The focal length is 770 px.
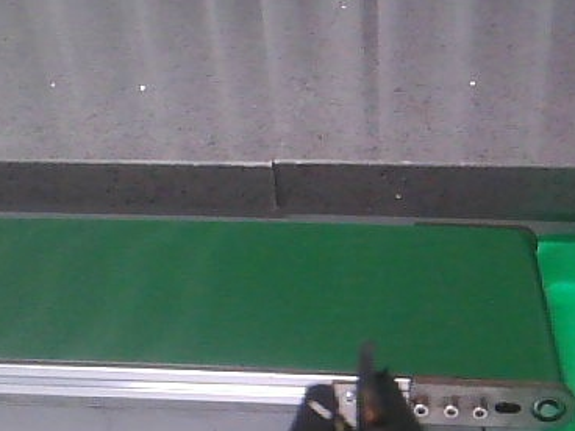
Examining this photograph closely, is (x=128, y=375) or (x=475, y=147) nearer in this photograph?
(x=128, y=375)

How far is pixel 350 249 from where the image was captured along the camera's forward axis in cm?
49.0

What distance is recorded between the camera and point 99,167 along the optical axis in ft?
1.89

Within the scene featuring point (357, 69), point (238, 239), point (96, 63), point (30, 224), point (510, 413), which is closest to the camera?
point (510, 413)

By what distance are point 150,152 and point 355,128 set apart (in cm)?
15.7

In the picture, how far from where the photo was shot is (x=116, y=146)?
600 millimetres

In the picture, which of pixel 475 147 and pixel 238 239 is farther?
pixel 475 147

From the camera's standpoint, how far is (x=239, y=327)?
0.43 m

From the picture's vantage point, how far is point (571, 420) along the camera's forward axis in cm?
37.4

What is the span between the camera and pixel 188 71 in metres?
0.75

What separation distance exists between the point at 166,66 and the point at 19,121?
0.16 meters

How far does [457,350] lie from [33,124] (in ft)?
1.36

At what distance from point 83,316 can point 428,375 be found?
201 millimetres

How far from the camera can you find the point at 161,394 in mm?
413

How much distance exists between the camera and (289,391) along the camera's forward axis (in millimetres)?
397

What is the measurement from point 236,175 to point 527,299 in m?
0.23

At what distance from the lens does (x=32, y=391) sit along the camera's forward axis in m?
0.42

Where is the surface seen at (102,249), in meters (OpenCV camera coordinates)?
(-0.120, 0.022, 0.512)

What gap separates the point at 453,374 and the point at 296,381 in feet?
0.26

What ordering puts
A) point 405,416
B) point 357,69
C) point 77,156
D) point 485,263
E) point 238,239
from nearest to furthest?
point 405,416, point 485,263, point 238,239, point 77,156, point 357,69

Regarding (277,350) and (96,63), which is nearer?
(277,350)

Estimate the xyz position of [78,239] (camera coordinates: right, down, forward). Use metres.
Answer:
(-0.138, 0.016, 0.523)

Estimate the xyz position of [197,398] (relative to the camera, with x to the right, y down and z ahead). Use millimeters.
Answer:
(-47, 97, 410)
